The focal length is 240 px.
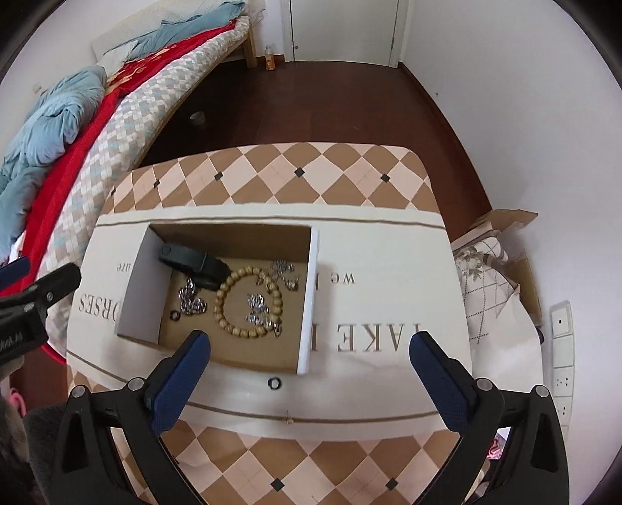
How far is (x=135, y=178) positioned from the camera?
335 mm

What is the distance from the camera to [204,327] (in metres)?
0.235

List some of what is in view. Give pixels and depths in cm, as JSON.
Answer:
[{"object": "box", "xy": [311, 295], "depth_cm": 17.6}]

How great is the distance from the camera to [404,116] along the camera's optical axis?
1086 millimetres

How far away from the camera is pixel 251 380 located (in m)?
0.215

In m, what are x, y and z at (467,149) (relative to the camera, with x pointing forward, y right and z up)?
(0.852, 0.741, 0.540)

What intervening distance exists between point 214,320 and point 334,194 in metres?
0.211

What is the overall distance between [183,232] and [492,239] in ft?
2.156

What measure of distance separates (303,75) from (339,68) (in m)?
0.322

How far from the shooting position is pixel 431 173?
912 mm

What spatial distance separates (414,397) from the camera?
0.203 metres

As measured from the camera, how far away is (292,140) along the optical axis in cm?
98.8

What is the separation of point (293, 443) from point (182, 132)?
1459 millimetres

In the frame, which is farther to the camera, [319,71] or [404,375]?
[319,71]

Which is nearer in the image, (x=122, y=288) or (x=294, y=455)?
(x=294, y=455)

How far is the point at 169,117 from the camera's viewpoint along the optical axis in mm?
576

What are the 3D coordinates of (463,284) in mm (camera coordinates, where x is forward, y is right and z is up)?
(503, 381, -50)
